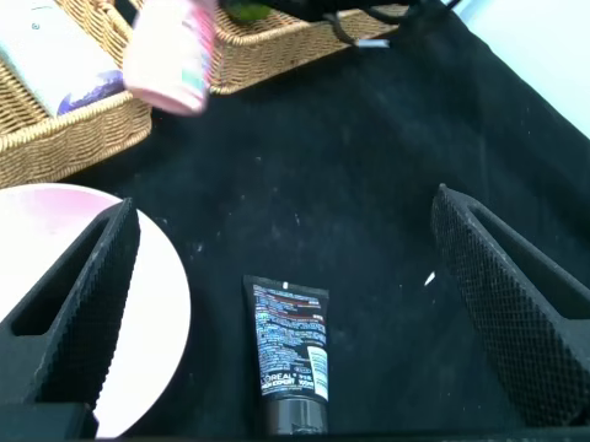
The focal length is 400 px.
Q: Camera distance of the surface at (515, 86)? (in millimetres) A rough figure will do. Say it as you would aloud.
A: Six hundred eighty-four millimetres.
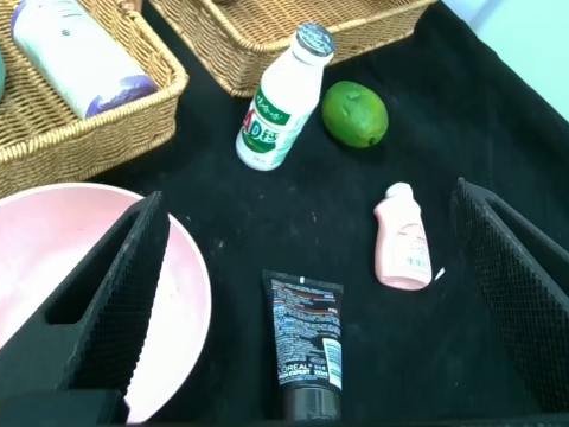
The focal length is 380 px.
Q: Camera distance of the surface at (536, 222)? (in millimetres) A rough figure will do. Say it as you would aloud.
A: Four hundred ninety-nine millimetres.
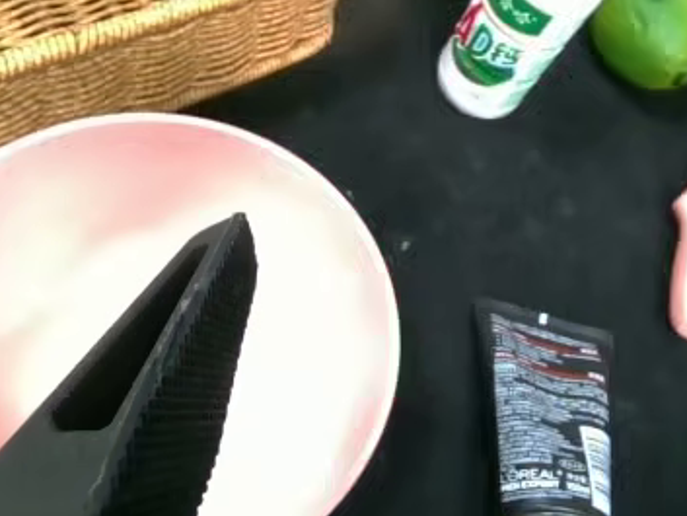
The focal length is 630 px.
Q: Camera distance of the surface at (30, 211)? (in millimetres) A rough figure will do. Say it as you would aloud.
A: Two hundred twenty-three millimetres.
